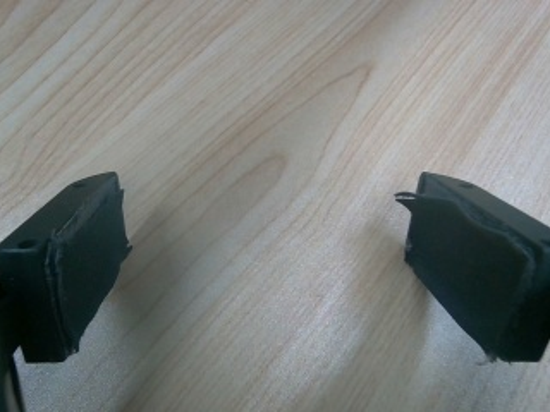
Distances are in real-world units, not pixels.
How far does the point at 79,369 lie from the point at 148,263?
0.105 feet

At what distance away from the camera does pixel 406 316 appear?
10.6cm

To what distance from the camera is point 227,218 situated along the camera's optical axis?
111 mm

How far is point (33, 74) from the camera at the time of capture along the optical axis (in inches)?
4.85

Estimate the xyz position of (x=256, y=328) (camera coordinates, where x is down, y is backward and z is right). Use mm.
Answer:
(33, -100, -5)

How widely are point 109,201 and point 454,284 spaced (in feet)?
0.252

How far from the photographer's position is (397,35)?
14.5 centimetres

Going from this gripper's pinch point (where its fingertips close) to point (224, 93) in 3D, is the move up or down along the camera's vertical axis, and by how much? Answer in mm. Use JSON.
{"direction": "up", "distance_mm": 41}

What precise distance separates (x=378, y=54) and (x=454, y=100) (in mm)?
31

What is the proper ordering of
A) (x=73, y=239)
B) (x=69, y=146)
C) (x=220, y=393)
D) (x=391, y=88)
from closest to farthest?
(x=73, y=239) < (x=220, y=393) < (x=69, y=146) < (x=391, y=88)

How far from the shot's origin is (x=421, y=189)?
0.092 metres

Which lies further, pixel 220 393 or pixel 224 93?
pixel 224 93

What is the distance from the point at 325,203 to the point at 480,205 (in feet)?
0.152

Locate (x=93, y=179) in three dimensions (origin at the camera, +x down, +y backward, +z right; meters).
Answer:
(-0.006, -0.084, -0.043)

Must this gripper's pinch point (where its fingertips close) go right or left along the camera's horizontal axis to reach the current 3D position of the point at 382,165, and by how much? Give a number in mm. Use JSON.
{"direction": "right", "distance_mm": 34}

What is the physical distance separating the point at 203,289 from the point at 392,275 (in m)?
0.054

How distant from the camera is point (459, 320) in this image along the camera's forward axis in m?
0.080

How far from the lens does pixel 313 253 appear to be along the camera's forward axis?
10.9 centimetres

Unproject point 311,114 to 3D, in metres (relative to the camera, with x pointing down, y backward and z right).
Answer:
(-0.031, -0.127, 0.012)

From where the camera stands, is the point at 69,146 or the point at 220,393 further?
the point at 69,146

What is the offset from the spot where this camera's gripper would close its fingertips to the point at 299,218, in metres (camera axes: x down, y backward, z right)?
(0.002, -0.001, 0.008)

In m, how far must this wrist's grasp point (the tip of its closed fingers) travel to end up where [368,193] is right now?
0.030

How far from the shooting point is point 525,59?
146 millimetres

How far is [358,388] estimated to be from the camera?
98 mm

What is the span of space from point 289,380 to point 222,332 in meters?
0.021

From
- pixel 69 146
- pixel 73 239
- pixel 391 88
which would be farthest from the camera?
pixel 391 88
